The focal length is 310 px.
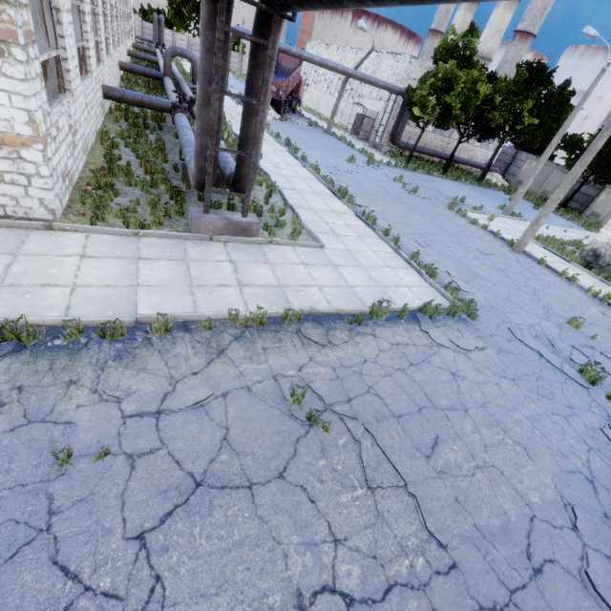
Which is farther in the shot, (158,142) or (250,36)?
(158,142)

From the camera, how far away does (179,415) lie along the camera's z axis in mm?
4160

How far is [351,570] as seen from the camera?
333cm

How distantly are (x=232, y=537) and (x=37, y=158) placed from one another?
25.1ft

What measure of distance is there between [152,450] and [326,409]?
98.4 inches

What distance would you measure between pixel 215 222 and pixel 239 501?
633 centimetres

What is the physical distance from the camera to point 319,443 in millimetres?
4387

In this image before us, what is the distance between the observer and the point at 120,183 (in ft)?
30.4

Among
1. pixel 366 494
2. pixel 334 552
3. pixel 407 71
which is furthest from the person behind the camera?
pixel 407 71

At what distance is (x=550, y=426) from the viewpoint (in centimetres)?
596

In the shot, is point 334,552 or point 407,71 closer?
point 334,552

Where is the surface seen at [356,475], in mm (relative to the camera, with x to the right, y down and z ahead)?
(696, 2323, 4164)

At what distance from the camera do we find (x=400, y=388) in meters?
5.68

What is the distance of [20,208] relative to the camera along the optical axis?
6.55 metres

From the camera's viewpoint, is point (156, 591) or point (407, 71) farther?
point (407, 71)

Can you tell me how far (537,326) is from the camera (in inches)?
364

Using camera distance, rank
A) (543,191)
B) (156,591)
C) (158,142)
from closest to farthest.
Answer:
(156,591)
(158,142)
(543,191)

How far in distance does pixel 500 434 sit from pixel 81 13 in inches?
691

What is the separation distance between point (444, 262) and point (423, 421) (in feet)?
25.7

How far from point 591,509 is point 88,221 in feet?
36.7

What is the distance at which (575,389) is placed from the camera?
7148 millimetres

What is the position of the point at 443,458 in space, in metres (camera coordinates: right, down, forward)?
(2.14, 2.38, 4.74)

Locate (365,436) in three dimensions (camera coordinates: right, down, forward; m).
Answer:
(0.90, 1.99, 4.63)
